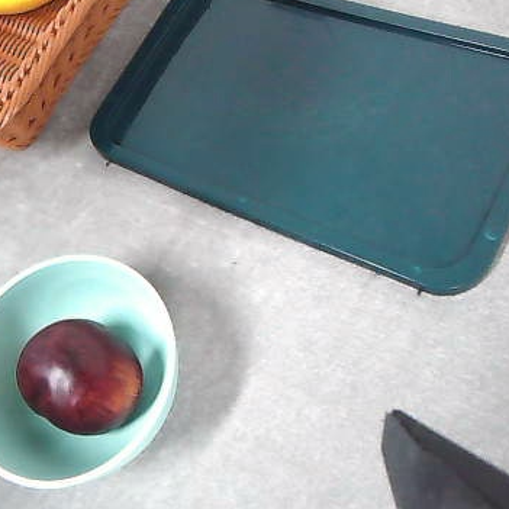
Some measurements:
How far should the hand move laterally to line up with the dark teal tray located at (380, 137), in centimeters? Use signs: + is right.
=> +11.9
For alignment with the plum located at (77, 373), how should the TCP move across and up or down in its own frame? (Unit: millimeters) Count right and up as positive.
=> -51, -91
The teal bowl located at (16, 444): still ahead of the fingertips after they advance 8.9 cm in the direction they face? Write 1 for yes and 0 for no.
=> 1
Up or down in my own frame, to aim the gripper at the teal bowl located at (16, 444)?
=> down
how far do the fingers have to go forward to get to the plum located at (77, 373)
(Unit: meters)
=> 0.183
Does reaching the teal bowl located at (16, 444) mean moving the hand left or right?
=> left
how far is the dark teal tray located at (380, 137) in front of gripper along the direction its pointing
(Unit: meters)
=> 0.287
